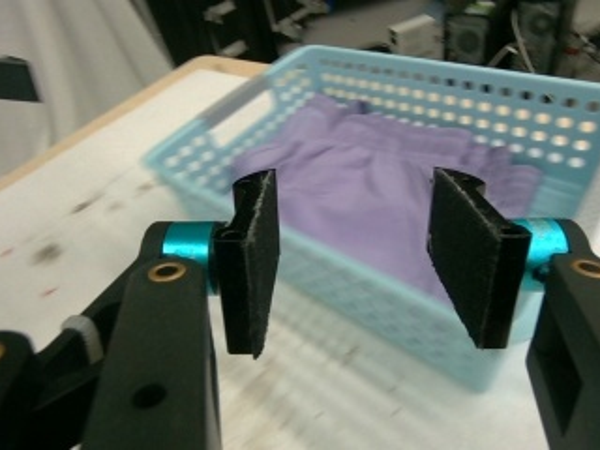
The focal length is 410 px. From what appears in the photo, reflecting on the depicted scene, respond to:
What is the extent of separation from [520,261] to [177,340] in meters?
0.064

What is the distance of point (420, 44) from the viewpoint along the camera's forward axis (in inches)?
75.45

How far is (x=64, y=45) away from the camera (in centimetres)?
157.2

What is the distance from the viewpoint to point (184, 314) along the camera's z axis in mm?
63

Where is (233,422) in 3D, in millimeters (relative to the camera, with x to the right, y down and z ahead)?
(-40, 119, 246)

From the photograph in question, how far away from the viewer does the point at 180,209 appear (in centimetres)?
40.5

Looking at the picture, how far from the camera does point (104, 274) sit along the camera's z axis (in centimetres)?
36.5

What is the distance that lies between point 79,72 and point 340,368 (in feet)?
5.887

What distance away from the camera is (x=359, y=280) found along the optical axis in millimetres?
210

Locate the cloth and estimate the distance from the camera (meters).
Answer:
(366, 177), 0.343 meters

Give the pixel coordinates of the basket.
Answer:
(449, 104)

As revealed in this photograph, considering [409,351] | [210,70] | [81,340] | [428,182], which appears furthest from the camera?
[210,70]

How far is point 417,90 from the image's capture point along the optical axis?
0.354 meters

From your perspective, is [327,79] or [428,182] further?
[327,79]

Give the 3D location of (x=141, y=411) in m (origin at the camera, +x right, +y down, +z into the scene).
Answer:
(-0.018, 0.022, 0.048)

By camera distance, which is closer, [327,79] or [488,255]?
[488,255]

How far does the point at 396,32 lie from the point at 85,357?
2.088 m

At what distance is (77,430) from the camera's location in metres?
0.063

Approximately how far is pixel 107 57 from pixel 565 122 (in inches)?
71.79
